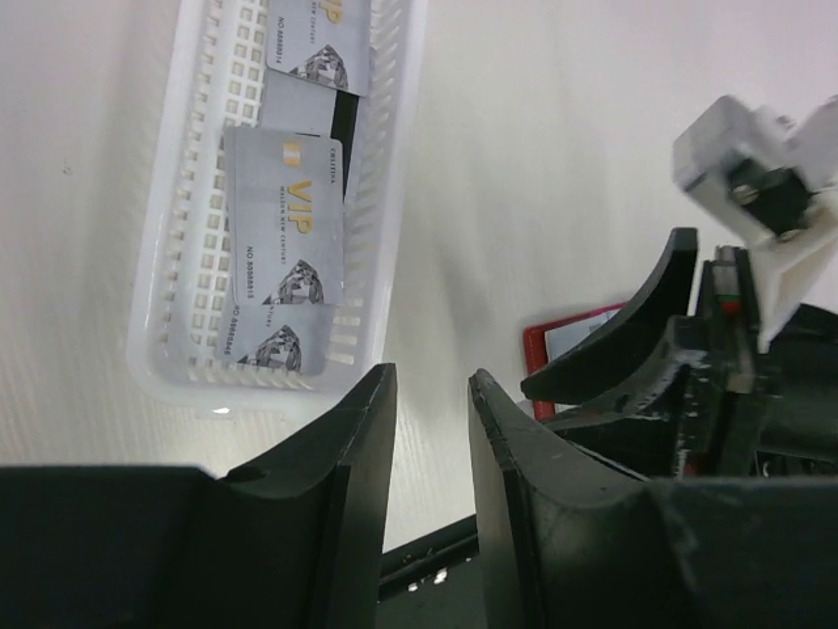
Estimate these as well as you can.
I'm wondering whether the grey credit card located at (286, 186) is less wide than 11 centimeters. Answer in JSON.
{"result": true}
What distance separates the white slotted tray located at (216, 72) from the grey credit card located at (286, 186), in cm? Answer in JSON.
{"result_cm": 6.2}
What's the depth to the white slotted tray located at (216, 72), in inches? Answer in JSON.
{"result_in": 9.6}
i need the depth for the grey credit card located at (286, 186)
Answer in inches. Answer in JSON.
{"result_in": 10.0}
